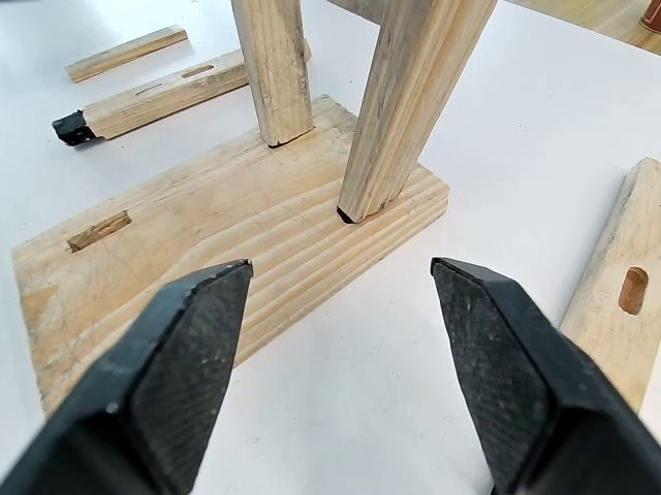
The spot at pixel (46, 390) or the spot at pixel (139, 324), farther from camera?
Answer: The spot at pixel (46, 390).
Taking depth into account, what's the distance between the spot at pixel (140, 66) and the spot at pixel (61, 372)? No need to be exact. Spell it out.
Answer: Thirty-five centimetres.
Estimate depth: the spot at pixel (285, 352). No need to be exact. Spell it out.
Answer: Seventeen centimetres.
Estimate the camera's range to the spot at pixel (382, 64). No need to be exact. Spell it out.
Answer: Twelve centimetres.
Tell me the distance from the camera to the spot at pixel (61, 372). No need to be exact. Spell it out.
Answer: Fourteen centimetres.
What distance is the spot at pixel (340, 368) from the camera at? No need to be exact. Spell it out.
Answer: Sixteen centimetres.
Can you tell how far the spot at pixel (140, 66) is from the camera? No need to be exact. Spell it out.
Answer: Thirty-five centimetres.
